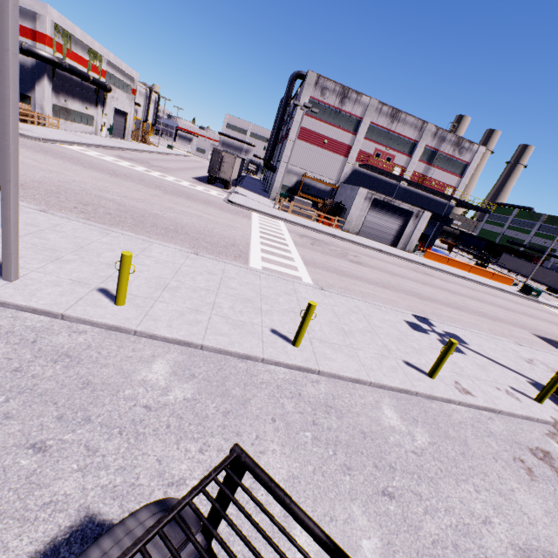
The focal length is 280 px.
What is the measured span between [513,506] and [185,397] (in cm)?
578

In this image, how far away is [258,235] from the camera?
1711 centimetres

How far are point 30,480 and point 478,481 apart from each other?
21.8 ft

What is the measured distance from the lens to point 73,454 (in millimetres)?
3316

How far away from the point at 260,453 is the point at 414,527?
7.60 ft

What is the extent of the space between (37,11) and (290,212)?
3126cm

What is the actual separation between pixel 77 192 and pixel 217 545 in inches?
601

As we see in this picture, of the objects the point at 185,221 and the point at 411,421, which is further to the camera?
the point at 185,221

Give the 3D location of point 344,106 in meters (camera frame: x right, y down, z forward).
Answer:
(7.90, -20.66, 33.47)

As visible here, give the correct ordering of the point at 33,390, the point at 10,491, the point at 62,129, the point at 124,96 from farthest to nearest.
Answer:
the point at 124,96, the point at 62,129, the point at 33,390, the point at 10,491

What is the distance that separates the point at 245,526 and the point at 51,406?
294 centimetres

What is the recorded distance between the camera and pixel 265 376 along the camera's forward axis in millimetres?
5645

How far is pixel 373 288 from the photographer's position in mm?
14758

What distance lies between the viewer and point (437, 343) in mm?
9875

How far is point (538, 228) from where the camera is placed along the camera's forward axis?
6869cm

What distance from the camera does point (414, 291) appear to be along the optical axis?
17047 mm

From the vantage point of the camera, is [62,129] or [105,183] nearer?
[105,183]

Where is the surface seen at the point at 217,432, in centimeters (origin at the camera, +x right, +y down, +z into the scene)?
(-92, 229, 418)

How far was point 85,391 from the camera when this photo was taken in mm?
4082

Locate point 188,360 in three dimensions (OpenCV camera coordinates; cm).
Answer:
(-173, 156, 535)

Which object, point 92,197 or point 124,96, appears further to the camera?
point 124,96

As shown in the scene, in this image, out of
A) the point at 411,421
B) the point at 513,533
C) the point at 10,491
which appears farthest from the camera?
the point at 411,421

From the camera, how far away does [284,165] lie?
1388 inches
